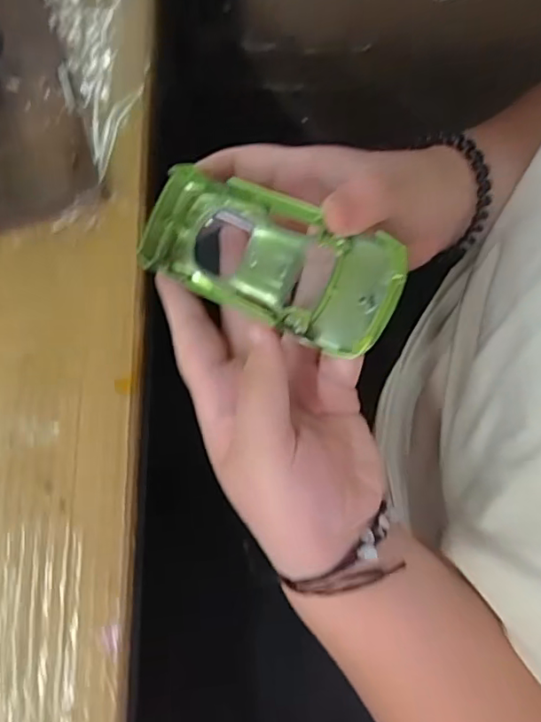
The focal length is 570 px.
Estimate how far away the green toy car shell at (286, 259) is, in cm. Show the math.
Endpoints: (152, 208), (394, 309)
Physical span ≈ 12.1 cm
Apparent span = √((394 - 152)² + (309 - 208)²) = 262 px
Distance = focal length · physical span / apparent span = 570 · 12.1 / 262 = 26.3 cm
